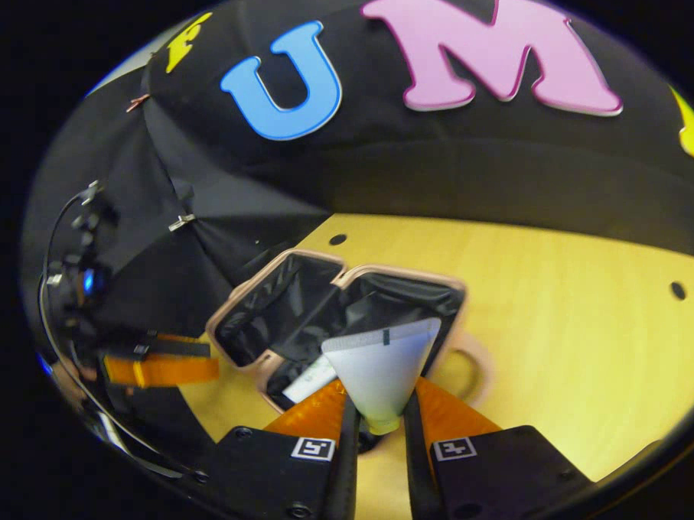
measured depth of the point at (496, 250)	45.5 cm.
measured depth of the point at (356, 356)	8.1 cm.
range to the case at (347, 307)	47.9 cm.
